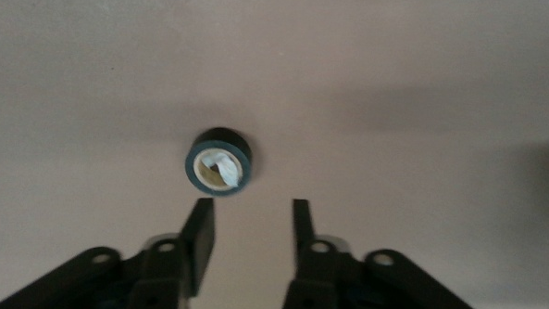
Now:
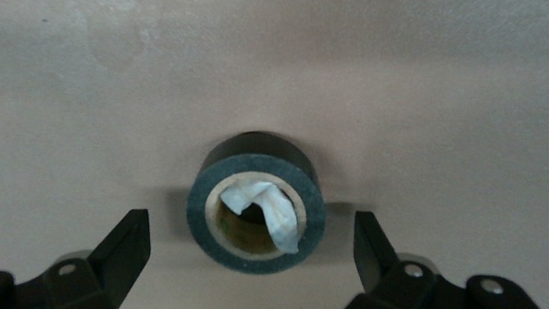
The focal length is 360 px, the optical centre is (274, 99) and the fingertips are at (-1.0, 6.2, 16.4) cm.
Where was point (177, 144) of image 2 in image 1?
[180, 131]
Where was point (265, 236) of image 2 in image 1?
[222, 180]
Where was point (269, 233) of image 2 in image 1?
[222, 177]
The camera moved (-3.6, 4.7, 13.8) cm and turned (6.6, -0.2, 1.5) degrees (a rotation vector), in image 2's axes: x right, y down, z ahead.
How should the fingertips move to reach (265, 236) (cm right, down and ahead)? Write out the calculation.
Match in image 1: (222, 180)
Lens distortion: small
Corrected for the turn = (222, 180) rotated by (-6.6, 0.2, -1.5) degrees = (224, 226)
Shift in x = 224 - 265 = -41 px
Pixels from centre = 224 - 274 = -50 px
Depth = (focal length * move right - pixels from centre * move ahead) / shift = (360 * (-3.6) - (-50) * 13.8) / (-41) = (-1296 - (-690)) / (-41) = -606 / (-41) = 14.8 cm
Right of the camera = (x - centre x) * depth / focal length = (265 - 274) * 14.8 / 360 = -0.4 cm
Down from the camera = (y - centre y) * depth / focal length = (236 - 99) * 14.8 / 360 = 5.6 cm
Offset = (right, down, depth) - fingertips = (-0.4, 5.6, 14.8) - (-1.0, 6.2, 16.4) = (0.6, -0.6, -1.6) cm
Would closing now pinch that exact spot? yes
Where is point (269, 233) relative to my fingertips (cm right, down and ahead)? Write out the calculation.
Match in image 1: (222, 177)
Lens distortion: small
Corrected for the turn = (222, 177) rotated by (-6.6, 0.2, -1.5) degrees = (224, 223)
Shift in x = 224 - 269 = -45 px
Pixels from centre = 224 - 274 = -50 px
Depth = (focal length * move right - pixels from centre * move ahead) / shift = (360 * (-3.6) - (-50) * 13.8) / (-45) = (-1296 - (-690)) / (-45) = -606 / (-45) = 13.5 cm
Right of the camera = (x - centre x) * depth / focal length = (269 - 274) * 13.5 / 360 = -0.2 cm
Down from the camera = (y - centre y) * depth / focal length = (233 - 99) * 13.5 / 360 = 5.0 cm
Offset = (right, down, depth) - fingertips = (-0.2, 5.0, 13.5) - (-1.0, 6.2, 16.4) = (0.8, -1.2, -2.9) cm
Would closing now pinch that exact spot? maybe
